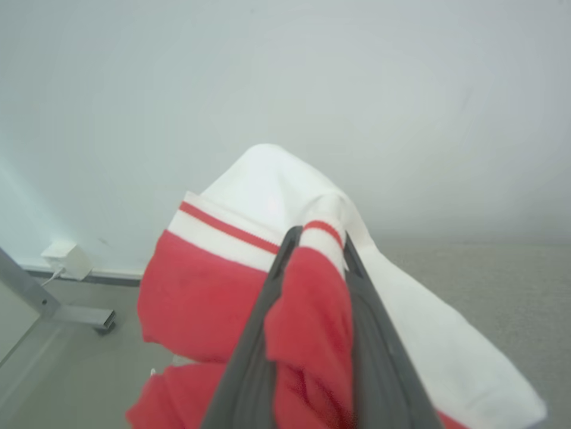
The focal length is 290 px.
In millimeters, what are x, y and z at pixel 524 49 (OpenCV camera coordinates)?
(269, -187, 296)

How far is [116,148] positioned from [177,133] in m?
0.14

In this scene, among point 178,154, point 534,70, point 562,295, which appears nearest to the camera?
point 562,295

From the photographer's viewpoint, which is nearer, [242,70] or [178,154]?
[242,70]

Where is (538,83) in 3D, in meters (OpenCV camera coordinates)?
(0.299, -0.155, 0.311)

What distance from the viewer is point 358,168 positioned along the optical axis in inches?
17.11

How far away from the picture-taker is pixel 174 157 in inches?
19.96

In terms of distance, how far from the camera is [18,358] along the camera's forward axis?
708mm

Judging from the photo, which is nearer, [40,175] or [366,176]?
[366,176]

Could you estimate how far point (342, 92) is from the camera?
37.6 cm

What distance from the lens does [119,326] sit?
743mm

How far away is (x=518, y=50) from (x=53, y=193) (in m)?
0.86

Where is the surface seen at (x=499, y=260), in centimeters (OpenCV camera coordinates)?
(23.9, 5.1, 30.8)

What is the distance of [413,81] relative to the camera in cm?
34.7

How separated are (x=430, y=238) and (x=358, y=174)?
0.17 m

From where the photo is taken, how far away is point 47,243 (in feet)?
2.56

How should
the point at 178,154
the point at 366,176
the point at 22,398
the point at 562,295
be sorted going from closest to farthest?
the point at 562,295
the point at 366,176
the point at 178,154
the point at 22,398

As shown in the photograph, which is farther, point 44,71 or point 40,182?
point 40,182

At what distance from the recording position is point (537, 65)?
301 millimetres

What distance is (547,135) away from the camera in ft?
1.12

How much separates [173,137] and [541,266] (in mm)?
530

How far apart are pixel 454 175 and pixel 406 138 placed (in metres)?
0.09

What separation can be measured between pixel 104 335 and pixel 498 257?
833 mm
